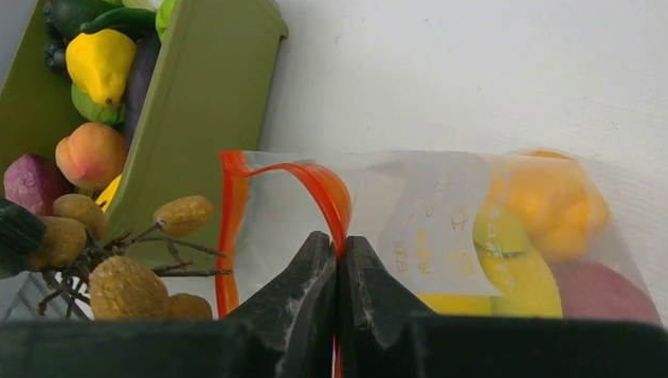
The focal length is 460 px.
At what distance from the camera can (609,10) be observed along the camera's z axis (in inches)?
14.43

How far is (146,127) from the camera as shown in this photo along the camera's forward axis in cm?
35.8

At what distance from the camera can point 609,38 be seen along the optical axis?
0.359 m

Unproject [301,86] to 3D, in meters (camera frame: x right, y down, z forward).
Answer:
(-0.037, -0.116, 0.517)

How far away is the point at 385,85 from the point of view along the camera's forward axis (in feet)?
1.502

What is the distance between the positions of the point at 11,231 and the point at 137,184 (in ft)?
0.763

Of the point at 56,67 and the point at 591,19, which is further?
the point at 56,67

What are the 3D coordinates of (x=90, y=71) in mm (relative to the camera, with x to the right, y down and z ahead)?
(-240, -116, 454)

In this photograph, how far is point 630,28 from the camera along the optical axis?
354mm

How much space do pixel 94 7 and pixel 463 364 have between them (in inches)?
22.41

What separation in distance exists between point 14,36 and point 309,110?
14.48 inches

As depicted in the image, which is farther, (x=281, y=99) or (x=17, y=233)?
(x=281, y=99)

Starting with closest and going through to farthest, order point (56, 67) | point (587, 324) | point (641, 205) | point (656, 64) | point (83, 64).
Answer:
point (587, 324) < point (641, 205) < point (656, 64) < point (83, 64) < point (56, 67)

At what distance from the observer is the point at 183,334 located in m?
0.035

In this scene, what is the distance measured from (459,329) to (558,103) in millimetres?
381

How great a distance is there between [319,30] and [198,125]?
20.3 cm

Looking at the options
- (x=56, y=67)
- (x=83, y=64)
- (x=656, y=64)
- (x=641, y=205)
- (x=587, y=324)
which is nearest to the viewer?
(x=587, y=324)

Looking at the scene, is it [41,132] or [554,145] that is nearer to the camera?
[554,145]

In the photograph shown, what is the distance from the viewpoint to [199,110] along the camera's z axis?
41.4 cm

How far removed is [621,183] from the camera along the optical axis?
0.323 metres

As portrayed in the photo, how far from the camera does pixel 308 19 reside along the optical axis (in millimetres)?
545

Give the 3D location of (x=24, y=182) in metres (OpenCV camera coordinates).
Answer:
(-0.312, -0.006, 0.465)

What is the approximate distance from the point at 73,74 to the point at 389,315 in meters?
0.495
